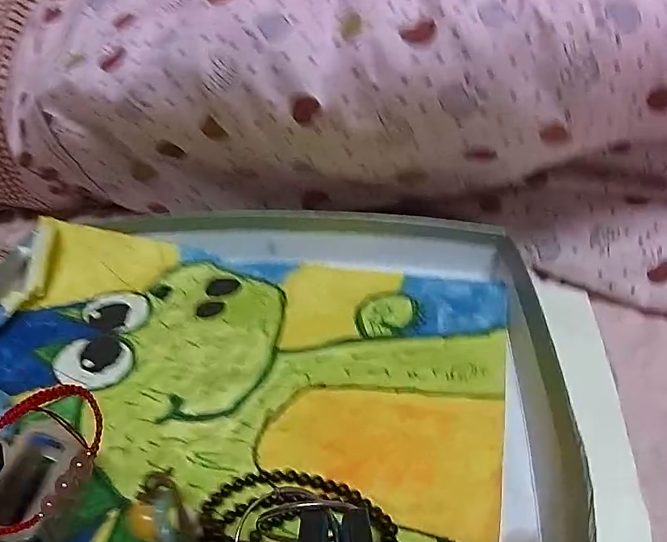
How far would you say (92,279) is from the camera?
1.069 feet

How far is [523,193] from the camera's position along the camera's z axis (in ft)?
1.145

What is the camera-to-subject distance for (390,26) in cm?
24.6

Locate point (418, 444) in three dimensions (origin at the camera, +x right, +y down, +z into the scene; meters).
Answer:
(0.039, 0.078, 0.215)

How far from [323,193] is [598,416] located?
8.79 inches

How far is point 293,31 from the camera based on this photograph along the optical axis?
0.861 feet

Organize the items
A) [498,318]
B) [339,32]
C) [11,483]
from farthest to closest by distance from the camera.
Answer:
[498,318]
[339,32]
[11,483]

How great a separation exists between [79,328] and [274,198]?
16.1cm

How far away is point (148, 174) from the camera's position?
352 mm

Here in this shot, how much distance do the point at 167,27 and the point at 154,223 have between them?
0.139 metres

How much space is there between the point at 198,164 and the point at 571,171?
26.0 cm

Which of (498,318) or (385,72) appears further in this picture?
(498,318)

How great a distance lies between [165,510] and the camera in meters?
0.169

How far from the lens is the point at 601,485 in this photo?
0.193m

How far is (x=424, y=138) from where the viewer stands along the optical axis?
27.1 cm

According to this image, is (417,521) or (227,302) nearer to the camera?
(417,521)

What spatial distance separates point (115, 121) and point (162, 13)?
0.083 metres

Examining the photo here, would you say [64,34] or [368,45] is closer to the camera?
[368,45]

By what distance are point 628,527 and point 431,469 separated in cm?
9.9

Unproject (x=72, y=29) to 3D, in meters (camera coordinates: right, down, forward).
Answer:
(-0.193, -0.201, 0.315)

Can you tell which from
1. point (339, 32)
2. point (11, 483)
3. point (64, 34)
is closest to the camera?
point (11, 483)

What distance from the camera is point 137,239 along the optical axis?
1.110 ft

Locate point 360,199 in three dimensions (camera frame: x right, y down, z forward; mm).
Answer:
(18, -51, 347)
